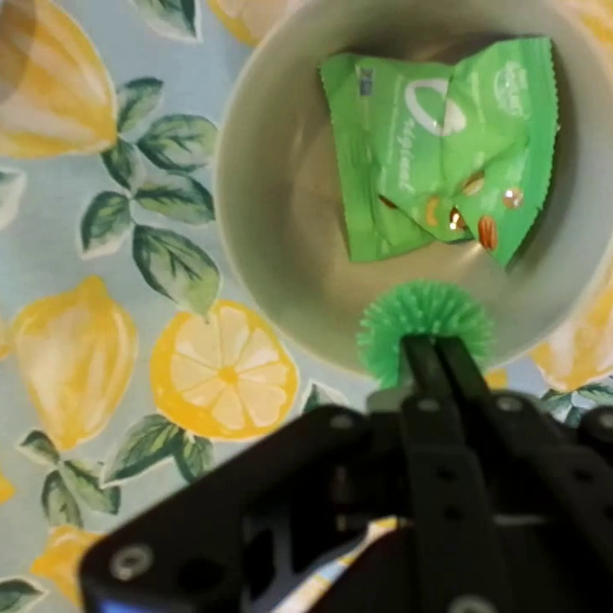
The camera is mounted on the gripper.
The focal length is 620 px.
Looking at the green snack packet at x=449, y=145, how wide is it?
8.3 cm
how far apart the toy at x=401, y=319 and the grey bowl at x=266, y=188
10.6 cm
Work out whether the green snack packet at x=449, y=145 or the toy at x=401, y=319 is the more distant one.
the green snack packet
